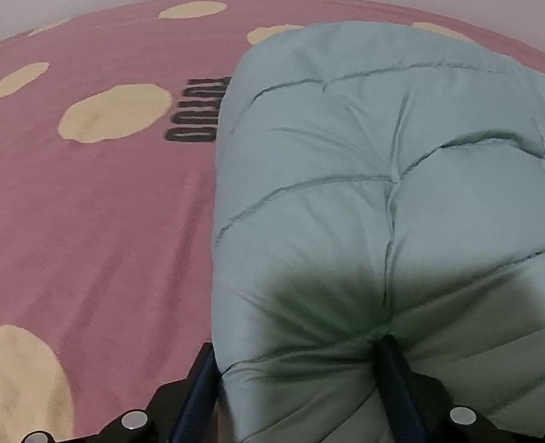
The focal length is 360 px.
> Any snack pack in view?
no
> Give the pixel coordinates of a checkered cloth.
There isn't a checkered cloth in this view.
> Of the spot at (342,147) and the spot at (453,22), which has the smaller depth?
the spot at (342,147)
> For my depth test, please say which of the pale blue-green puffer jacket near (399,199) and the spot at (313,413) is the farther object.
the pale blue-green puffer jacket near (399,199)
